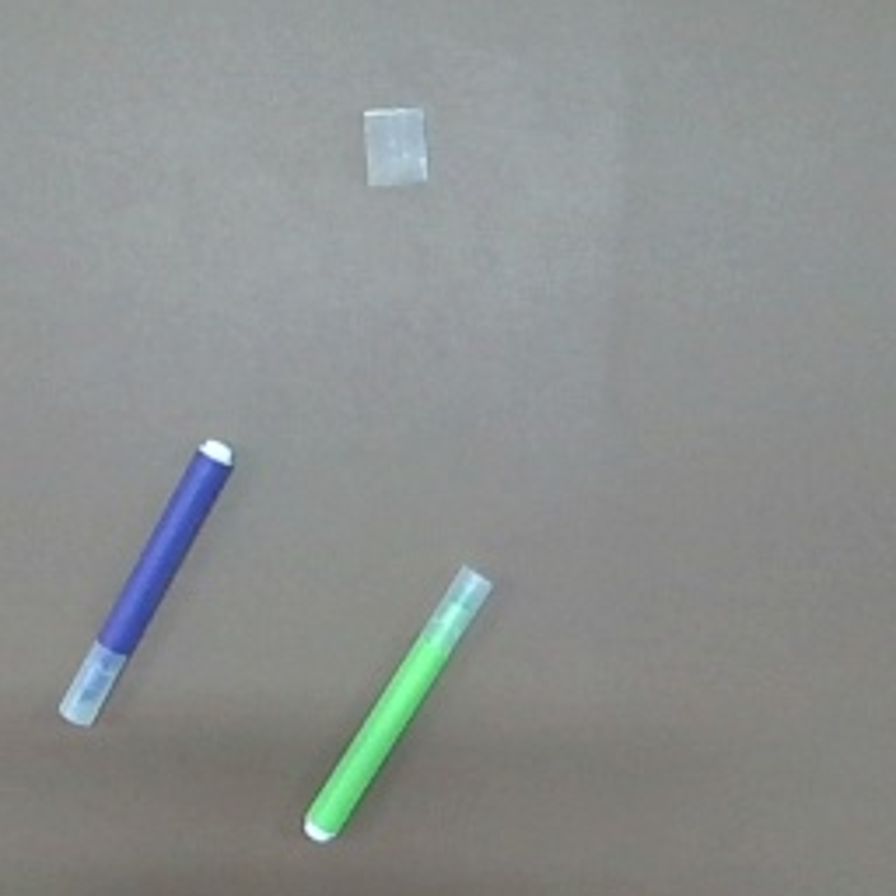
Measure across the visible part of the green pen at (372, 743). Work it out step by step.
Real size ≈ 13.2 cm
Opposite edges: (313, 838), (479, 575)
Size in the image = √((479 - 313)² + (838 - 575)²) = 311 px
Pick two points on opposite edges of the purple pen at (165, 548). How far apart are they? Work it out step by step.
Real size ≈ 13.5 cm
Opposite edges: (71, 720), (223, 444)
Size in the image = √((223 - 71)² + (720 - 444)²) = 315 px
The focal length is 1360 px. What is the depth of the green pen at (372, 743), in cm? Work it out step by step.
Distance from the camera = focal length × real size / size in the image = 1360 × 13.2 / 311 = 57.7 cm
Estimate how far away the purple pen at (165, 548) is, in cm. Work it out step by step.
Distance from the camera = focal length × real size / size in the image = 1360 × 13.5 / 315 = 58.3 cm
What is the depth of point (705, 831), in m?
0.584
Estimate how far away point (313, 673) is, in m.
0.578
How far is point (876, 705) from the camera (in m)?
0.574
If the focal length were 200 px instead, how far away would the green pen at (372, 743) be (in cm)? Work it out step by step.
Distance from the camera = focal length × real size / size in the image = 200 × 13.2 / 311 = 8.5 cm
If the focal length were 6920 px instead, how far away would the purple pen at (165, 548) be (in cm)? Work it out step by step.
Distance from the camera = focal length × real size / size in the image = 6920 × 13.5 / 315 = 296.6 cm
